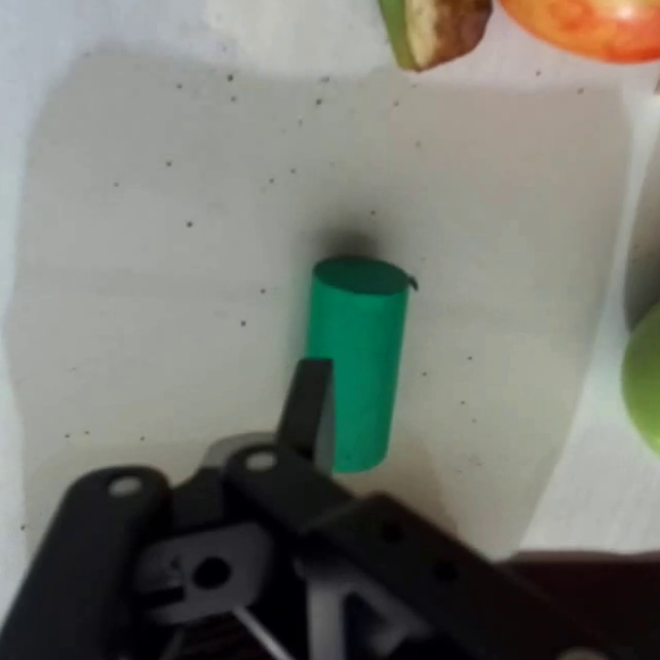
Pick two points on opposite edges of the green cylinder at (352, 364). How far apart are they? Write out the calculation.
Real span ≈ 3.0 cm
Endpoints: (301, 355), (399, 373)
Span in the image = √((399 − 301)² + (373 − 355)²) = 100 px
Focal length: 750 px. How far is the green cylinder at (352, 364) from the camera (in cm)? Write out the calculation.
Depth = focal length × real span / span in the image = 750 × 3.0 / 100 = 22.5 cm
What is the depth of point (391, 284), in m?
0.217
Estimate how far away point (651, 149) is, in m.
0.250
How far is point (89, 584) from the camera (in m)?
0.089
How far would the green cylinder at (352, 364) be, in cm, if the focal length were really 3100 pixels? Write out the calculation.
Depth = focal length × real span / span in the image = 3100 × 3.0 / 100 = 93.0 cm
